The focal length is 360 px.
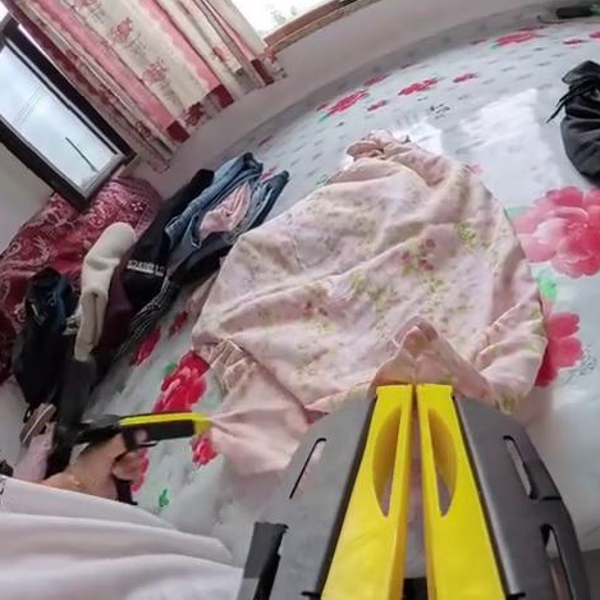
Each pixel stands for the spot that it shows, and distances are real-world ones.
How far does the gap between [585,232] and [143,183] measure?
2.321 m

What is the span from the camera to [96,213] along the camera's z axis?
74.69 inches

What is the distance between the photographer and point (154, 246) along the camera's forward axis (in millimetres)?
915

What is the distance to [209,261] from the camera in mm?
1002

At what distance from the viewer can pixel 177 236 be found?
34.41 inches

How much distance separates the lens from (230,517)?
42.5cm

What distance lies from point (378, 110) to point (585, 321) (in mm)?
1079

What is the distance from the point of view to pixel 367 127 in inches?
42.36

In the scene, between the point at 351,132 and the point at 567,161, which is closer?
the point at 567,161

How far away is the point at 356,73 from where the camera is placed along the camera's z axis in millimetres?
1631

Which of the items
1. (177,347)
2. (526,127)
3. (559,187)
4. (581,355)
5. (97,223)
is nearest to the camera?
(581,355)

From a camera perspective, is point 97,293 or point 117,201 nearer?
point 97,293

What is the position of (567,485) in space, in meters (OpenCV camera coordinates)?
(0.218, 0.146, 0.211)

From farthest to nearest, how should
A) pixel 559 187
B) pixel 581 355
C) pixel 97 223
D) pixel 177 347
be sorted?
pixel 97 223 > pixel 177 347 > pixel 559 187 > pixel 581 355

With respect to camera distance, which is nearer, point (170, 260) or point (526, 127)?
point (526, 127)

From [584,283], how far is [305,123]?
145.8 cm

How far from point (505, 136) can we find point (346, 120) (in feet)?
2.402

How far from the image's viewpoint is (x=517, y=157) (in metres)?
0.555

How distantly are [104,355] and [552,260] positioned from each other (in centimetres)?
123.0

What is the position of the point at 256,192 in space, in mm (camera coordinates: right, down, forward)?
(-129, -301, 1028)

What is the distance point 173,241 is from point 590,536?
94.1 centimetres

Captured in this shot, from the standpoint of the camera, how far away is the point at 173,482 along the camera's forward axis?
557 mm

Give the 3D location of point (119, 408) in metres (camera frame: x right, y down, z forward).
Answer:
(-0.511, 0.264, 0.928)
